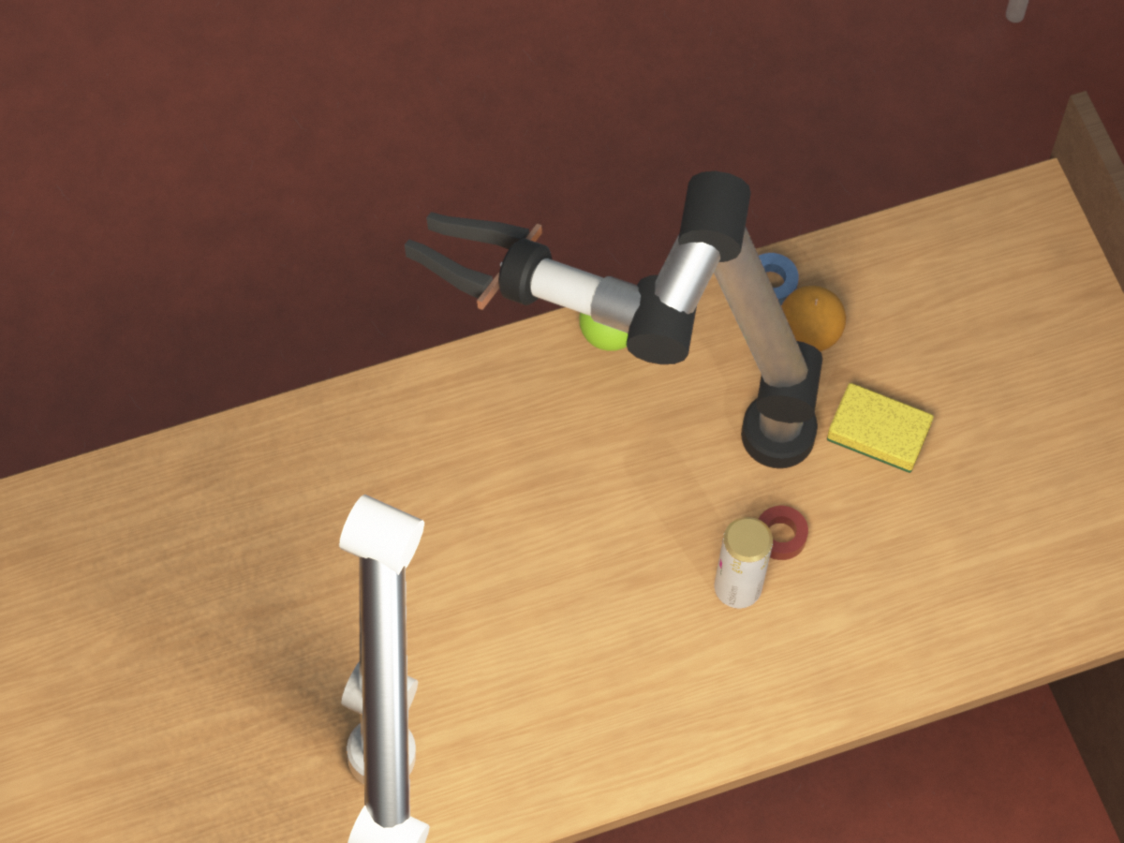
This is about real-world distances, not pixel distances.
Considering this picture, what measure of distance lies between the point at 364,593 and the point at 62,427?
1.71 m

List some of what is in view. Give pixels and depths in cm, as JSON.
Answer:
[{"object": "can", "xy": [743, 562], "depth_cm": 360.3}]

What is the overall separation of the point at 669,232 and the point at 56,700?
1.58 metres

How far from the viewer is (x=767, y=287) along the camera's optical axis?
350.8 centimetres

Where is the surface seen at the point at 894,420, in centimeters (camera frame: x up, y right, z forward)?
(0.2, 37.5, 379.7)

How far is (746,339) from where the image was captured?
358.3cm

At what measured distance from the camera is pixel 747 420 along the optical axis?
3783 millimetres

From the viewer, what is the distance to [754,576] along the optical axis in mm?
3640

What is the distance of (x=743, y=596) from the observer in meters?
3.68

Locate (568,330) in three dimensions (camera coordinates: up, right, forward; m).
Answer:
(0.105, 0.007, 3.864)

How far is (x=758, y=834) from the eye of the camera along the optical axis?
452.3 centimetres

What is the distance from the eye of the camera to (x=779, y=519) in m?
3.76

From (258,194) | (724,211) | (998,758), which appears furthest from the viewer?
(258,194)

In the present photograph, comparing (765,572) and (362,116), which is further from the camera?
(362,116)

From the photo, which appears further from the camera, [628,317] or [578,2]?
[578,2]

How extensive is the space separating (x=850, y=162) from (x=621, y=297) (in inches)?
64.30

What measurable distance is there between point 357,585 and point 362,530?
24.15 inches

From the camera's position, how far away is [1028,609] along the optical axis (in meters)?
3.73
